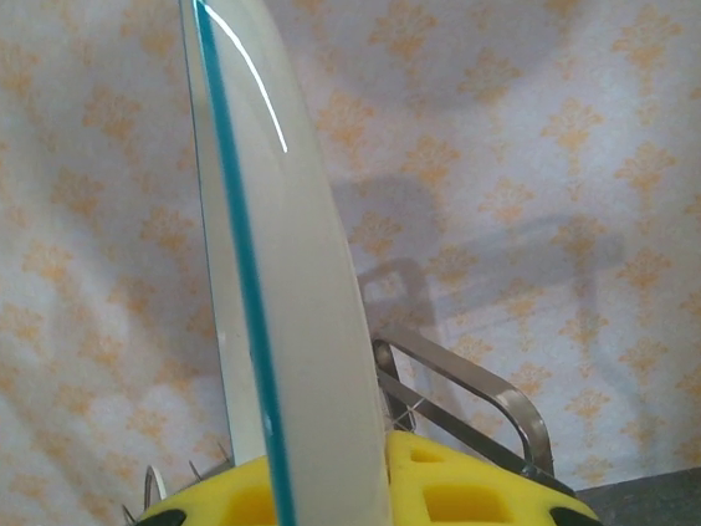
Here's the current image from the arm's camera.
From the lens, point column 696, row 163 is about 19.0 in away.
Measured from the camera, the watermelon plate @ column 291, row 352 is 1.9 in away.
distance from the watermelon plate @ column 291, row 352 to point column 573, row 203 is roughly 20.5 in
